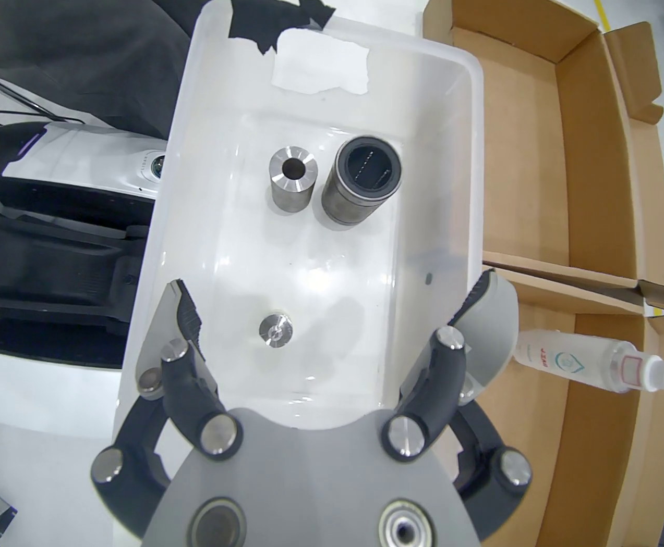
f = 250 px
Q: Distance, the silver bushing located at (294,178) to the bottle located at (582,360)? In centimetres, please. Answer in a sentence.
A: It comes to 27.3 cm.
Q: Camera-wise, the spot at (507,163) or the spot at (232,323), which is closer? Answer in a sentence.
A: The spot at (232,323) is nearer.
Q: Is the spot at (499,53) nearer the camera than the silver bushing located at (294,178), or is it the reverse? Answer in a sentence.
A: That would be the silver bushing located at (294,178).
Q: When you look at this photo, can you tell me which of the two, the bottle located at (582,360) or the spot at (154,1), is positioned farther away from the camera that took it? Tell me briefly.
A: Looks like the spot at (154,1).
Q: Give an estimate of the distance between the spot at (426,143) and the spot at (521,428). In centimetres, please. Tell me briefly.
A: Estimated: 30.9 cm.
